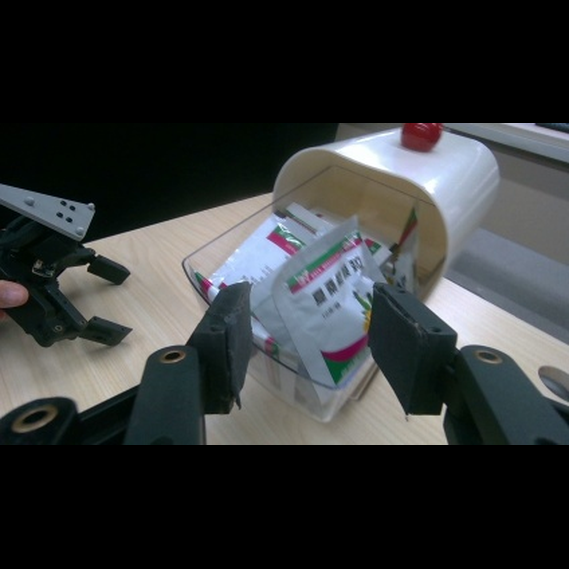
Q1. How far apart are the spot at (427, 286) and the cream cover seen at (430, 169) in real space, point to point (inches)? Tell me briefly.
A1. Around 2.7 inches.

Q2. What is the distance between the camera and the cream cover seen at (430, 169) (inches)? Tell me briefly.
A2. About 6.7 inches from the camera.

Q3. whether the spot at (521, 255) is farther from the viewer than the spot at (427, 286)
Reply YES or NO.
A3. YES

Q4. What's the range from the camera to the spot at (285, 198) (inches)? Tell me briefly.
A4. Looks like 8.8 inches.

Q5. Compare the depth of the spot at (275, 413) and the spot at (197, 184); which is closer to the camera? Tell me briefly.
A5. Should be the spot at (275, 413).

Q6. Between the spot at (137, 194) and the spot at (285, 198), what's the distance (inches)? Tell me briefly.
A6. ~30.8 inches

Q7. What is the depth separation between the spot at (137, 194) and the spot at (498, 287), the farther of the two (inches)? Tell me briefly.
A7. Something like 27.2 inches.

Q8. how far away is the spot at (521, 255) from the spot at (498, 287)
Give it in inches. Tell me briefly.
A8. About 19.5 inches apart.

